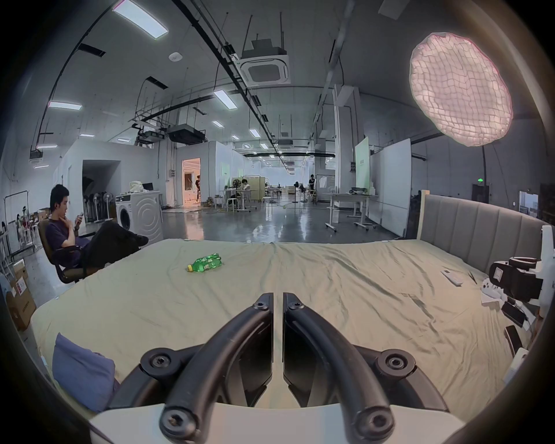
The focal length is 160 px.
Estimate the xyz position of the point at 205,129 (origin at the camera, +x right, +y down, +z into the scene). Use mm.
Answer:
(-3379, -4395, 6506)

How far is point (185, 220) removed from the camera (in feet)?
14.631

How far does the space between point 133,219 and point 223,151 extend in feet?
20.182

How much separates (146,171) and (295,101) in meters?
7.281

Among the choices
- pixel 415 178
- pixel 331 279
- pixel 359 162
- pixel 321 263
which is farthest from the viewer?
pixel 415 178

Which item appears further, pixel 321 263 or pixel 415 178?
pixel 415 178

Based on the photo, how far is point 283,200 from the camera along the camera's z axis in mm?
7177

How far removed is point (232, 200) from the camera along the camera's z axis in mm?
5749

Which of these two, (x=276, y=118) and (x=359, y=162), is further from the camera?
(x=276, y=118)

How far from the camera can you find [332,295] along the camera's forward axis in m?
0.499

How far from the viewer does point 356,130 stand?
5175 millimetres

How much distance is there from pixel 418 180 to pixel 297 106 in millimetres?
7356

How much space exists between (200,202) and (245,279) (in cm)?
729.7

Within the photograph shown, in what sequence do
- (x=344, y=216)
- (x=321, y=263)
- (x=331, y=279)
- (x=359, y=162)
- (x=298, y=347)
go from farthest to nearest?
(x=344, y=216)
(x=359, y=162)
(x=321, y=263)
(x=331, y=279)
(x=298, y=347)

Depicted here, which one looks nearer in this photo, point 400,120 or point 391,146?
point 391,146

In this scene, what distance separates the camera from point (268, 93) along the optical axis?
5.453 m

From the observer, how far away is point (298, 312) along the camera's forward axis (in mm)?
79

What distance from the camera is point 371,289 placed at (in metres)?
0.503

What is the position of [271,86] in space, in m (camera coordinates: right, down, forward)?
(-0.227, -5.386, 5.077)

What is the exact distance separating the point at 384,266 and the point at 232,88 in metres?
5.678

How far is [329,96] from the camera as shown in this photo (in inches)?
207.76

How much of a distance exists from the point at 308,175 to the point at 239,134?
12.831 ft

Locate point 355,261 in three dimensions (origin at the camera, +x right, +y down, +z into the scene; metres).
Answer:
(0.382, 0.190, 0.742)
